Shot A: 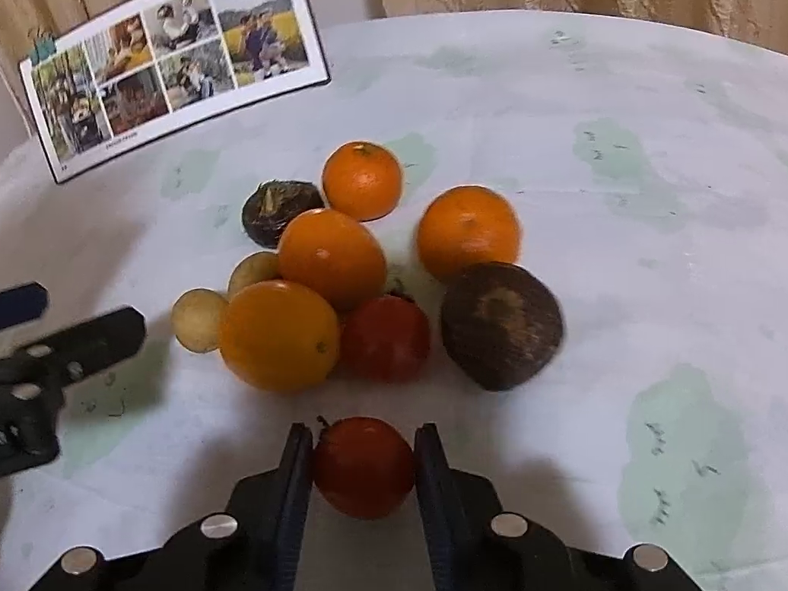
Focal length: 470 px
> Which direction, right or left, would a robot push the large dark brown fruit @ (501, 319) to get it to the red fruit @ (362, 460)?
left
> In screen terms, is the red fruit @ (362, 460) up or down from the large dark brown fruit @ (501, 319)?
down
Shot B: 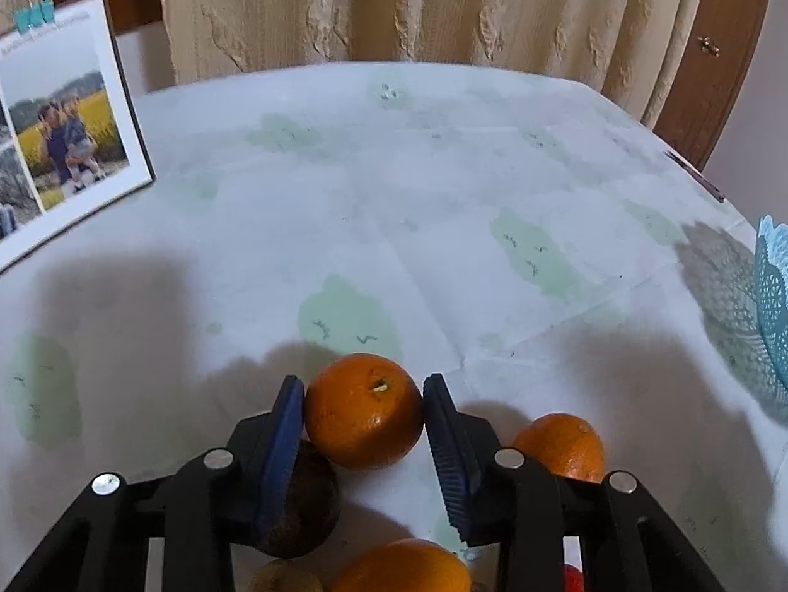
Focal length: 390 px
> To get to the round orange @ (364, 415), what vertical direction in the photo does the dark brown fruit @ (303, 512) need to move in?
up
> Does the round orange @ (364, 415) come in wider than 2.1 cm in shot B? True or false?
true
